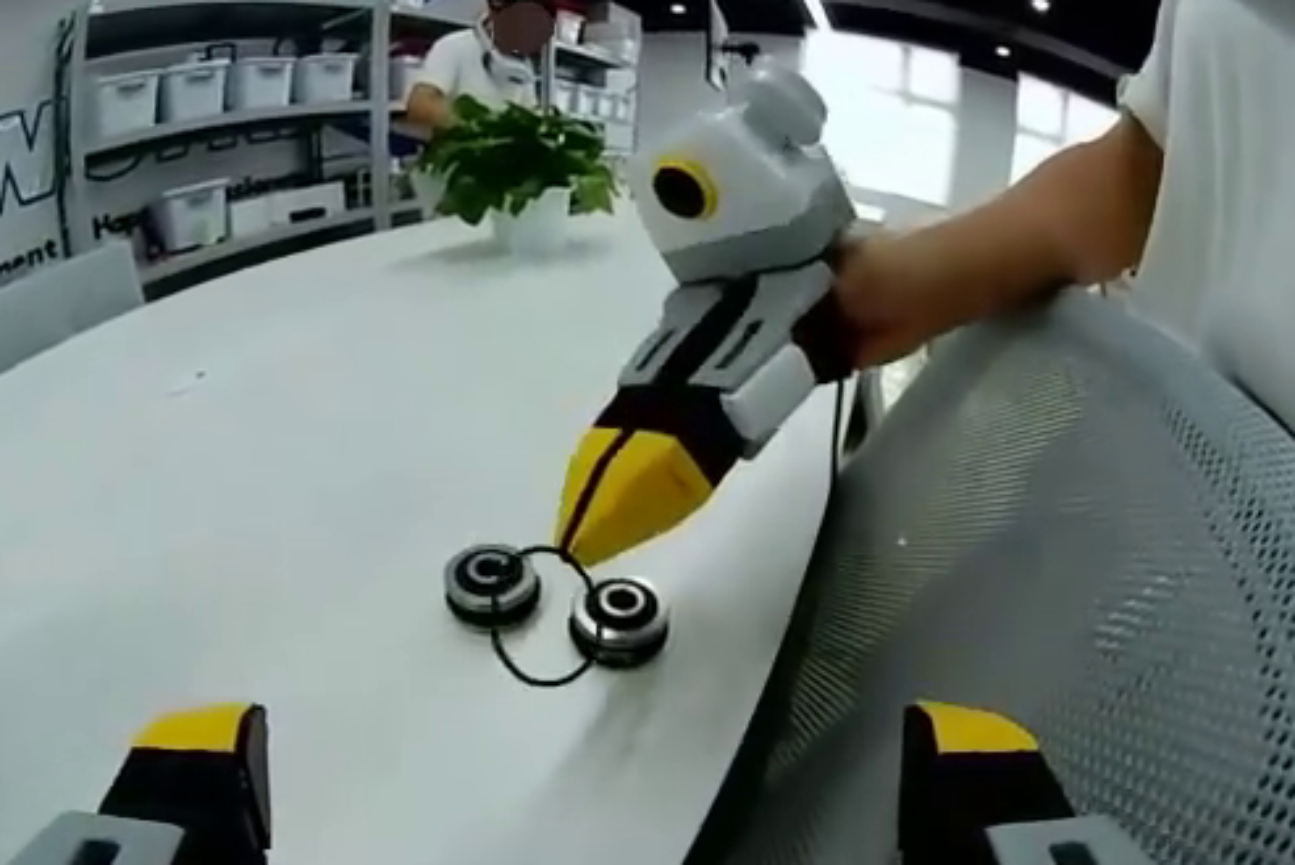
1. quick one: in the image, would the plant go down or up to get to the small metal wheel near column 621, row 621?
down
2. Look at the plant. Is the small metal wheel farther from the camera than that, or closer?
closer
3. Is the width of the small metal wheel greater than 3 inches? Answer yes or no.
no
